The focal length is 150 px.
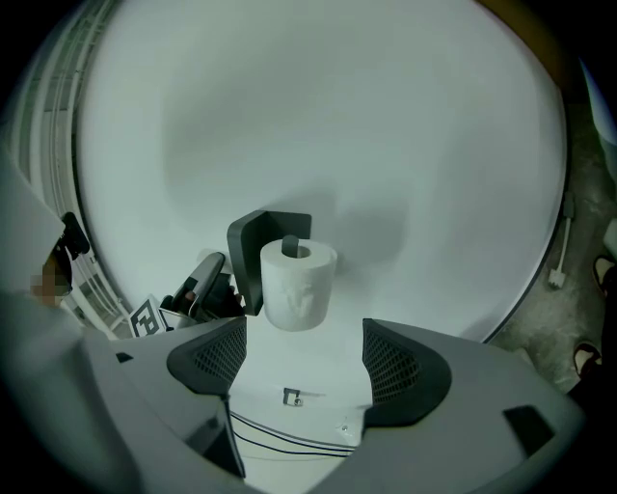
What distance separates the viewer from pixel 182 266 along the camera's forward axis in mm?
333

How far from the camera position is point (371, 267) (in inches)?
10.14

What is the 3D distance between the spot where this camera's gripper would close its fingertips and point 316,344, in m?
0.383

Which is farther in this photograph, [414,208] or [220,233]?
[220,233]

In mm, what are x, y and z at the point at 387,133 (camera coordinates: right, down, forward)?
(111, -161, 162)

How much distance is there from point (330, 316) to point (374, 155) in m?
0.340

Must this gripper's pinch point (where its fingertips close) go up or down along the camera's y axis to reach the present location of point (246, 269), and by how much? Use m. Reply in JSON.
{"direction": "up", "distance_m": 0.023}

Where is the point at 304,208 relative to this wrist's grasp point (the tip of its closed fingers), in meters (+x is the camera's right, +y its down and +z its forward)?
(-0.001, -0.114, 0.122)

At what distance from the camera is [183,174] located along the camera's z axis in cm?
22.2

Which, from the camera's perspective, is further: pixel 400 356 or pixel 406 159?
pixel 406 159

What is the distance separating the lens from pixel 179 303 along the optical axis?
15.8 cm

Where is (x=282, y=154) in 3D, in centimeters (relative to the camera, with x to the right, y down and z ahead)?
(-3.9, -13.8, 19.6)

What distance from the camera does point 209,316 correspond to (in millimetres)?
194

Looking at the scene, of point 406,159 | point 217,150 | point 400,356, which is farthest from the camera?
point 217,150

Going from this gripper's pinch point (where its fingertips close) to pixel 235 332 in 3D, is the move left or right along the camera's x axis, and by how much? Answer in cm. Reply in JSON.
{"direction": "left", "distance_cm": 3.6}

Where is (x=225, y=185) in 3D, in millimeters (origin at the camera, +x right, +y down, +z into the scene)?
(-149, -108, 226)

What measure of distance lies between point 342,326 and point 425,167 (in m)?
0.380

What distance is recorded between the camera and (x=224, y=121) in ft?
0.578

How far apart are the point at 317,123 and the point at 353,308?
0.354 m

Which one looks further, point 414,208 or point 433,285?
point 433,285

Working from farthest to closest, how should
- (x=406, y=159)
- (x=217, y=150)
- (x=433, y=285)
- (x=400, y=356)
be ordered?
(x=433, y=285)
(x=217, y=150)
(x=406, y=159)
(x=400, y=356)

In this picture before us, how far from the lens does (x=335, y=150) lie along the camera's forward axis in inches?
7.26

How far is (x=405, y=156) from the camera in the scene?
0.563 ft

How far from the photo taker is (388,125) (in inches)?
6.17

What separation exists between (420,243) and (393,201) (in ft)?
0.319

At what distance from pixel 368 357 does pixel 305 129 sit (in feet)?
0.865

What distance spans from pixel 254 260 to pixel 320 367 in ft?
1.702
